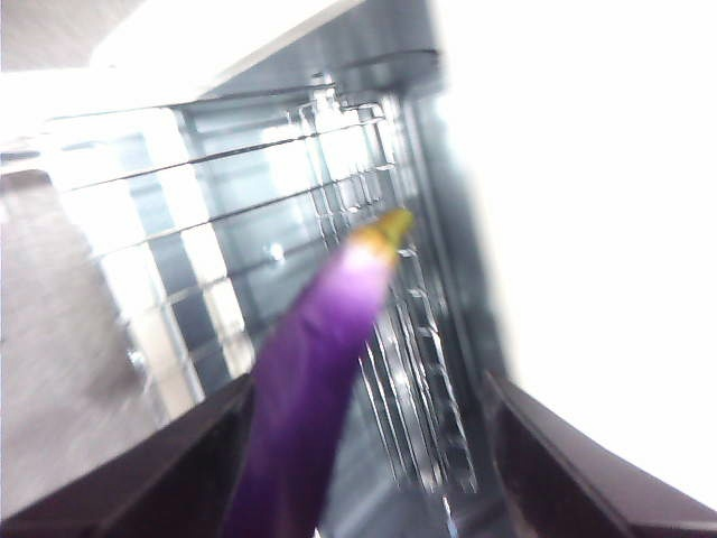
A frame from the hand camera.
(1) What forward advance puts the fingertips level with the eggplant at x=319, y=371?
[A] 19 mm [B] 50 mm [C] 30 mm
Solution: [B]
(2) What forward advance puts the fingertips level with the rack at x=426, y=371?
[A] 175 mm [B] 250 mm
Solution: [A]
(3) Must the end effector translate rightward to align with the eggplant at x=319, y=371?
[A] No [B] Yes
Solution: [A]
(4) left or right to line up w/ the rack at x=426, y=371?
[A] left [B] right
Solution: [B]
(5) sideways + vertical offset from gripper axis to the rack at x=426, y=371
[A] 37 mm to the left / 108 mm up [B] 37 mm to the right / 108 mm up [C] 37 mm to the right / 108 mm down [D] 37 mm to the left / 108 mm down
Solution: [C]
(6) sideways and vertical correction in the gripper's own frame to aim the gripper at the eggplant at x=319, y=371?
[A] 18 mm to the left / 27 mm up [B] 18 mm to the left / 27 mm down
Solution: [B]
